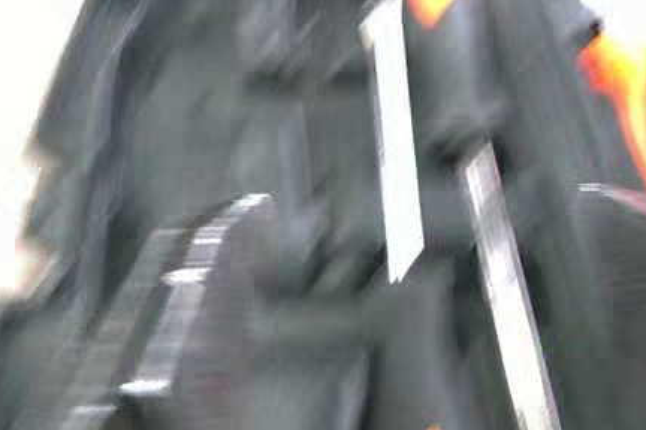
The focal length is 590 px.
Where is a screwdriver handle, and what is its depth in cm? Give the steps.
Location: (455, 90)
Edge pixels: (406, 49), (486, 37)
Size in pixels = √((486 - 406)² + (49 - 37)²) = 81 px
Actual size ≈ 2.5 cm
Distance = focal length × actual size / size in pixels = 590 × 2.5 / 81 = 18.2 cm
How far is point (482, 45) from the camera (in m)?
0.18
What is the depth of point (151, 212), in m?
0.17
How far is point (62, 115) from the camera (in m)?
0.17
